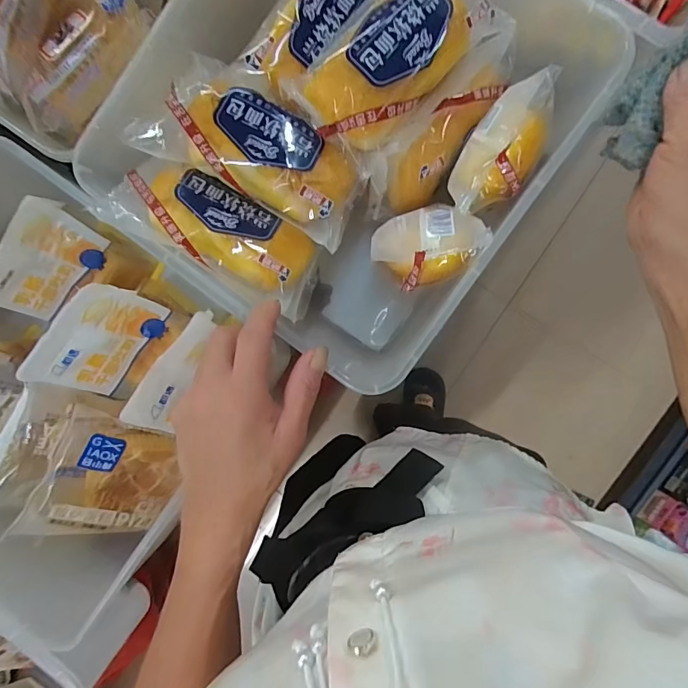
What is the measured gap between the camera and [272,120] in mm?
309

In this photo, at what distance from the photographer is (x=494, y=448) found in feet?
1.38

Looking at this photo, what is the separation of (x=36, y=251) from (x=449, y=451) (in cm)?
39.0

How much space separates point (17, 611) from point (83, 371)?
9.23 inches

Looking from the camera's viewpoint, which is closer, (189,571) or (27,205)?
(189,571)

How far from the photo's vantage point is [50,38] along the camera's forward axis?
1.057 ft

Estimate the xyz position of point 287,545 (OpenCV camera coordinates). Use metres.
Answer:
(-0.045, 0.162, 0.358)

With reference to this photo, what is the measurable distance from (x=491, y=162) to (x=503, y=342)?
0.98m

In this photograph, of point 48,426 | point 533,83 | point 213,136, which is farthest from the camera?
point 48,426

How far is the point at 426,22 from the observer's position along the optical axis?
288 mm

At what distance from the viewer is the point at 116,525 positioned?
42.1cm

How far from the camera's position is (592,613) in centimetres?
17.5

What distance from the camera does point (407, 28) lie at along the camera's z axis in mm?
287

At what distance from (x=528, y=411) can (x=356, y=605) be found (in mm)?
1123

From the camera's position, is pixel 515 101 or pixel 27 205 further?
pixel 27 205

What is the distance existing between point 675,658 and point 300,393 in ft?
0.70

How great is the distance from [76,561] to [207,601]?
0.796 feet

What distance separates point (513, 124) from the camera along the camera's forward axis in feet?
0.94

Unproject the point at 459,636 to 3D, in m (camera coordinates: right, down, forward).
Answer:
(0.049, 0.123, 0.187)

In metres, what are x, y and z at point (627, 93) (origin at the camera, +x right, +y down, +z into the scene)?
(0.190, -0.167, 0.297)

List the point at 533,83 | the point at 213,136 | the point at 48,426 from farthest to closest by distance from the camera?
the point at 48,426 → the point at 213,136 → the point at 533,83

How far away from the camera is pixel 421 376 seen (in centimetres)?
120.9
